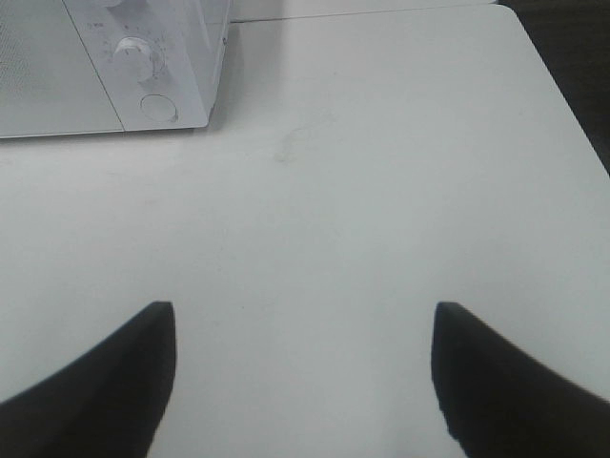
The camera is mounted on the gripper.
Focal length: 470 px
how far till the fingertips are even with the round button at (157, 107)
[centimetres] Use a full sentence.
Ignoring sideways offset, the round button at (157, 107) is ahead of the fingertips along the gripper's pointing direction by 40.8 centimetres.
Please say if the round button at (157, 107) is on the left or right of the tool. Use a full sentence.
Measured against the claw, the round button at (157, 107) lies left.
